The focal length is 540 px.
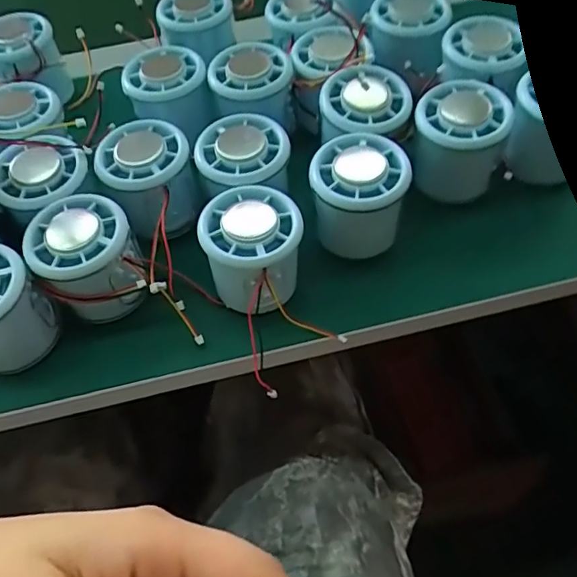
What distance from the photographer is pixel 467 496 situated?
2.883 ft

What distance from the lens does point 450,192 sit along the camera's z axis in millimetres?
360

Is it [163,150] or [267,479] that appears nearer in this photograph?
[163,150]

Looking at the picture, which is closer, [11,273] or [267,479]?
[11,273]

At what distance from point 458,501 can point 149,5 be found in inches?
32.66

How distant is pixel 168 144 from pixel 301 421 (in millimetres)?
243

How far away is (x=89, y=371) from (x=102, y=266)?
0.071 meters

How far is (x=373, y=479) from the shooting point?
0.450m

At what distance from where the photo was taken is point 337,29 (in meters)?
0.377

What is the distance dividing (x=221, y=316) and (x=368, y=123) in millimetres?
148

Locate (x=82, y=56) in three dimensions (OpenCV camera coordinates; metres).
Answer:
(-0.175, -0.197, 0.456)

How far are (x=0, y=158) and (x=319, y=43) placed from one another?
0.220 meters

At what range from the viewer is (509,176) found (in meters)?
0.354

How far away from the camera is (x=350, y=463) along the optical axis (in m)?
0.435

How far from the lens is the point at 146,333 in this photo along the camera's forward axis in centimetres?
32.7

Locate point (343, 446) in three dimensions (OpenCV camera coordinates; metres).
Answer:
(0.045, 0.128, 0.436)

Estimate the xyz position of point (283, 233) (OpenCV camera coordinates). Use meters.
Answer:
(-0.003, -0.030, 0.290)

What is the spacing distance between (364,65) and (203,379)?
225mm

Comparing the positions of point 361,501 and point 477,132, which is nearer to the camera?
point 477,132

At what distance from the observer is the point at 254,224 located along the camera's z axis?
0.301m

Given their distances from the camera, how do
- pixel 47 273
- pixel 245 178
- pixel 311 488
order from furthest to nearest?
pixel 311 488 > pixel 245 178 > pixel 47 273

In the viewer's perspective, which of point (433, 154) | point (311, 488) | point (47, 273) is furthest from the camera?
point (311, 488)

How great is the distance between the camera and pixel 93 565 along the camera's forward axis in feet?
0.525
